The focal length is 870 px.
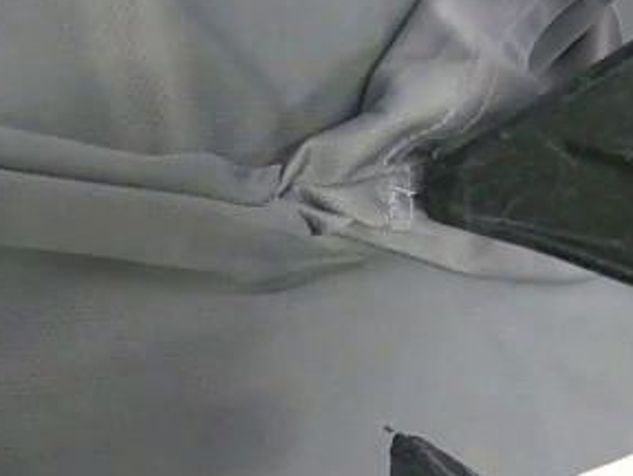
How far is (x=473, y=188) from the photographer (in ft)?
0.657

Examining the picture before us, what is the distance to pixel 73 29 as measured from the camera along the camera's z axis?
17.5 centimetres

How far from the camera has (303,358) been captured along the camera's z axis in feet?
0.711

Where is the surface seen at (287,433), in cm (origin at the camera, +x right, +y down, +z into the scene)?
(-0.7, 4.9, 21.4)

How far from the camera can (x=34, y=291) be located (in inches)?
6.64

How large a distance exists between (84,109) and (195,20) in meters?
0.035

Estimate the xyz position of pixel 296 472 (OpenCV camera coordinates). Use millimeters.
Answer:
(-5, 60, 217)

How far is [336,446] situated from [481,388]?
5.7 centimetres

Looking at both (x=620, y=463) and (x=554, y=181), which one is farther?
(x=620, y=463)

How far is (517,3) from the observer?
10.05 inches

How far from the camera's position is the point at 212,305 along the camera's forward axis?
0.197m

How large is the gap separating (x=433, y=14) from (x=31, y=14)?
10.9 centimetres

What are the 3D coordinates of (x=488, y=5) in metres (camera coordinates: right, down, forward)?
(0.045, -0.062, 0.248)

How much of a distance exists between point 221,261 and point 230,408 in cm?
3.6

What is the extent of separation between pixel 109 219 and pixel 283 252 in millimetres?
44

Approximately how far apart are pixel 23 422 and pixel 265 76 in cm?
9.8

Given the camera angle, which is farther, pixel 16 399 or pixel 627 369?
pixel 627 369

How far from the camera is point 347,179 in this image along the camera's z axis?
205 mm

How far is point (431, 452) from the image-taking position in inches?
5.23

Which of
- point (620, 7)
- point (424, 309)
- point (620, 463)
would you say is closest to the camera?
point (424, 309)

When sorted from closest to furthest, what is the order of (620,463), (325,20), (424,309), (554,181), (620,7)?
(554,181) → (325,20) → (424,309) → (620,7) → (620,463)

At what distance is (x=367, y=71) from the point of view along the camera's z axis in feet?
0.761

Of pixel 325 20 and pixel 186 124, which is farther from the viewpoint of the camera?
pixel 325 20
